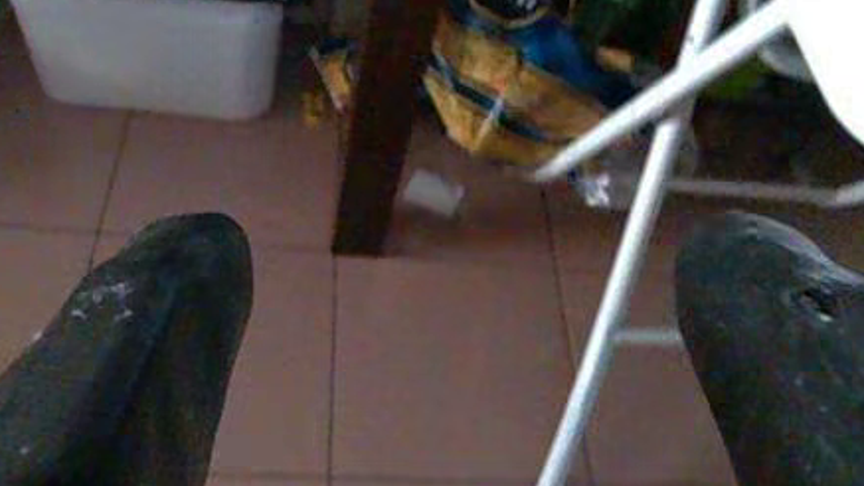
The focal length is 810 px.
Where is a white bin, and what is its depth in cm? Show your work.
Position in the image: (107, 46)
Endpoints: (12, 3), (273, 84)
Span in pixels = √((273 - 12)² + (84 - 3)²) = 273 px
True span ≈ 29.9 cm
Distance from the camera = focal length · true span / span in pixels = 810 · 29.9 / 273 = 88.7 cm
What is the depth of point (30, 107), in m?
0.999
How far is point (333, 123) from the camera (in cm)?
106.4
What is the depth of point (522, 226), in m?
1.018
